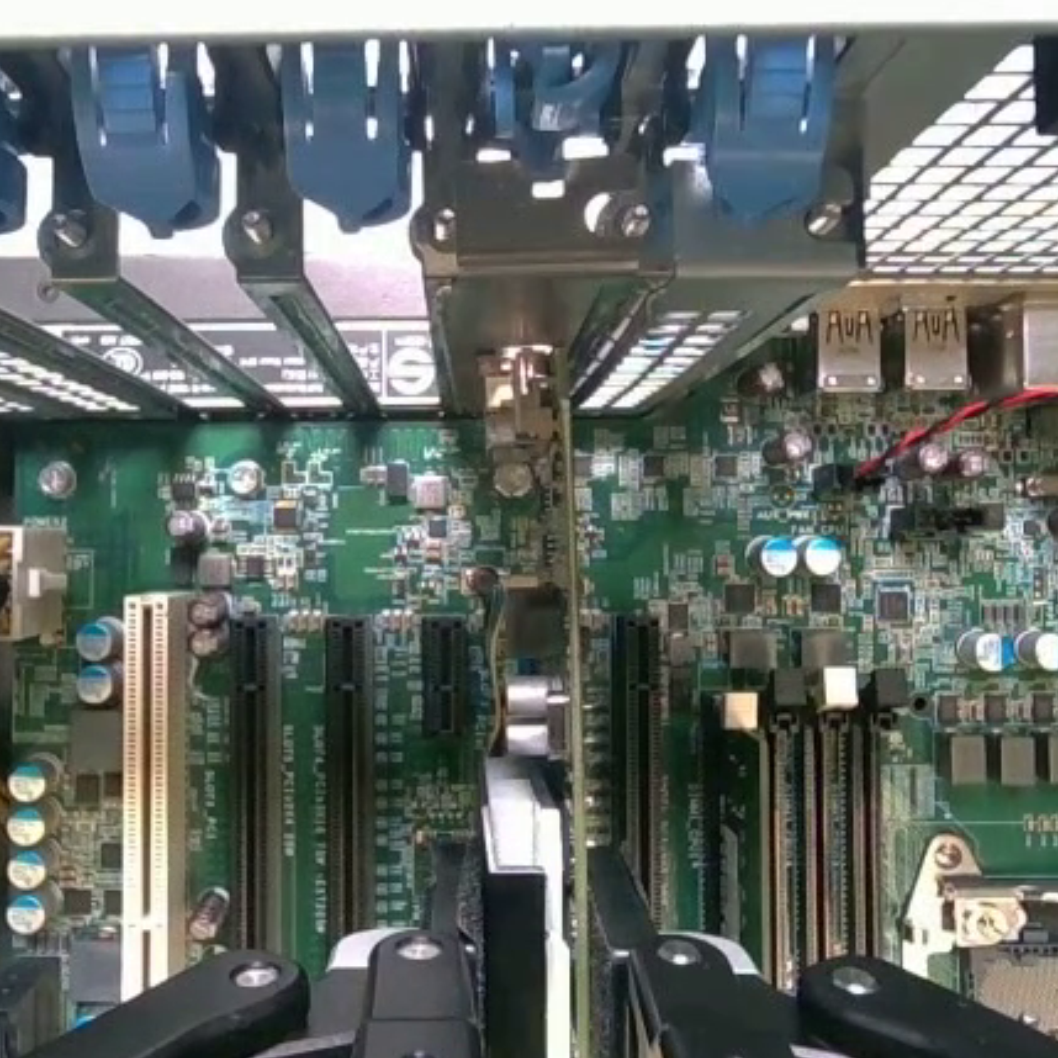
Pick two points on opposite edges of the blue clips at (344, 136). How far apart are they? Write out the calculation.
Physical size ≈ 1.1 cm
Opposite edges: (286, 140), (404, 132)
Apparent size = √((404 − 286)² + (140 − 132)²) = 118 px
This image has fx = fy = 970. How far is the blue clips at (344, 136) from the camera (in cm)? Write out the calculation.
Depth = focal length × physical size ÷ apparent size = 970 × 1.1 ÷ 118 = 9.0 cm
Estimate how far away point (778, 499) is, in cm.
21.2
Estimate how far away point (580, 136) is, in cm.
10.3
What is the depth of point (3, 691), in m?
0.214
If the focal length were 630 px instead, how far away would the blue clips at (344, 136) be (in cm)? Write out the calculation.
Depth = focal length × physical size ÷ apparent size = 630 × 1.1 ÷ 118 = 5.9 cm
